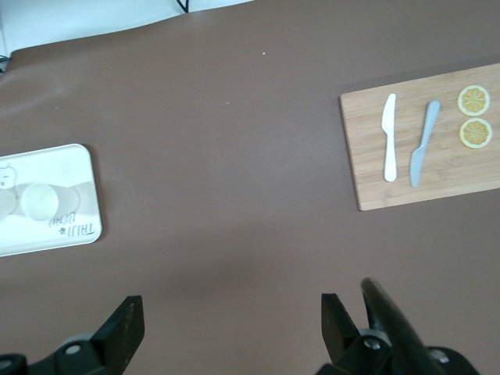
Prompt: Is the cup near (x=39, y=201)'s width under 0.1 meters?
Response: yes

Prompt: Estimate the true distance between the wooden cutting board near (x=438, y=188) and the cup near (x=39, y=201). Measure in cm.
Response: Around 79.6 centimeters, point to point.

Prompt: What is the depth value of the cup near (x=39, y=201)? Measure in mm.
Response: It's about 601 millimeters away.

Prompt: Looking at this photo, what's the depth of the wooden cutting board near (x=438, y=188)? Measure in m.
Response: Maybe 0.594 meters.

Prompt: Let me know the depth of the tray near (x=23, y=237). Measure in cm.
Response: I'd say 67.4 centimeters.

